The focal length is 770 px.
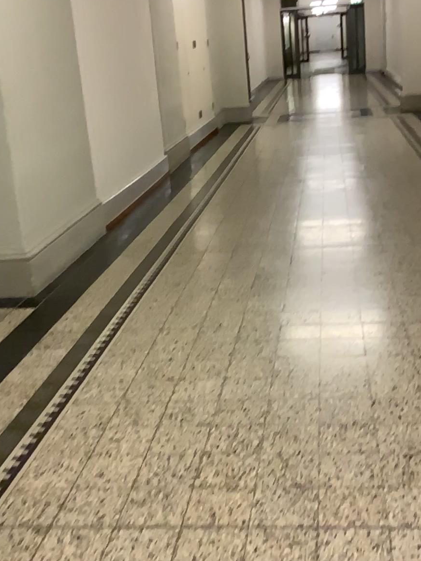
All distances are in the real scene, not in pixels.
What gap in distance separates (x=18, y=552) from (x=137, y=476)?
0.47m

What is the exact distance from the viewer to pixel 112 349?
12.2ft

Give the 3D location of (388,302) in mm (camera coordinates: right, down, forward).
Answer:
(937, 113, 4048)

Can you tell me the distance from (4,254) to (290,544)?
9.75ft

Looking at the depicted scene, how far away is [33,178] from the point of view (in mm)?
4770

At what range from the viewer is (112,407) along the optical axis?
3.14 metres

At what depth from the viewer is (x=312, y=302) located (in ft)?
13.5

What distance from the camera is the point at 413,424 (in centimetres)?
280

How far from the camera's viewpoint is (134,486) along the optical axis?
257 centimetres

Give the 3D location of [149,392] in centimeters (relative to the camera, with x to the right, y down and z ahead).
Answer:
(-25, 46, 324)

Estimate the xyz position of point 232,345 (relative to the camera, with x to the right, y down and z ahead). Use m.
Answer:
(0.10, 0.30, 3.64)

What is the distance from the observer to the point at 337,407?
9.78 ft

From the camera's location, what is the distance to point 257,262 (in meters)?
4.87

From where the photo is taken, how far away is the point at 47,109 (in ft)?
16.2
